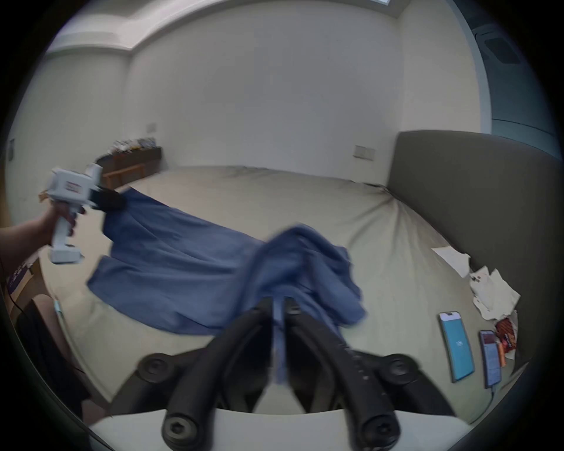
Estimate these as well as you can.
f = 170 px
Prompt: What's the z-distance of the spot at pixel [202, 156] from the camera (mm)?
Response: The depth is 1388mm.

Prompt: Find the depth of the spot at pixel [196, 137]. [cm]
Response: Around 130.9cm.

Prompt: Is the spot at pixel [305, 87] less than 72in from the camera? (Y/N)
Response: Y.

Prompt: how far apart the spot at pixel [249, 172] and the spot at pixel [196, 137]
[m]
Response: They're about 0.733m apart.

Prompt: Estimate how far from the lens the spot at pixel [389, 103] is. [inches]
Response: Around 36.0in.

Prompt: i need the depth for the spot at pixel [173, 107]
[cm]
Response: The spot at pixel [173, 107] sits about 117.8cm away.

